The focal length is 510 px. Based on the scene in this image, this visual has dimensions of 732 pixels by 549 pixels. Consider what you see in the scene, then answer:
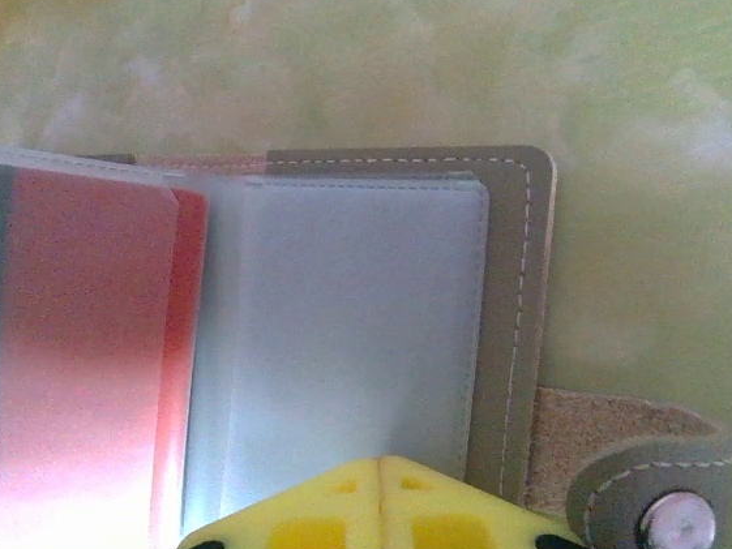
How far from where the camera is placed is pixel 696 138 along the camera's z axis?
0.079m

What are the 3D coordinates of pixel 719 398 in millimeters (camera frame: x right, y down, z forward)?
(55, 19, 77)

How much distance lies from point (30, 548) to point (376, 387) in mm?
66

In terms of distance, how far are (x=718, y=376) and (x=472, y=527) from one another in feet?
0.147

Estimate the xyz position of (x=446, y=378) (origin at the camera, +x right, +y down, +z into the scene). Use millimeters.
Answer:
(14, 18, 88)

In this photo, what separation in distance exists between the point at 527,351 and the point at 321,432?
0.041m

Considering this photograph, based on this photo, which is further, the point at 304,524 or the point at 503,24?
the point at 503,24

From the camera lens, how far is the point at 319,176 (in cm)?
10.1

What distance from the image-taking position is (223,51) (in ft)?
0.396

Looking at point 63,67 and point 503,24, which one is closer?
point 503,24

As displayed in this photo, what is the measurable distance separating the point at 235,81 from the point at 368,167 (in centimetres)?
4.4

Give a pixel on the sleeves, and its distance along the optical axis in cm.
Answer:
[80,363], 8.8 cm

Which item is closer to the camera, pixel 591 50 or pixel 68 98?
pixel 591 50

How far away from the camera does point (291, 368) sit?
0.323 ft

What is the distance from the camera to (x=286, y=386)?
0.324ft

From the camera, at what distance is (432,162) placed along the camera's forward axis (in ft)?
0.308

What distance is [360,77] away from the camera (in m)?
0.105

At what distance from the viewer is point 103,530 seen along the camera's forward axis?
0.313 ft
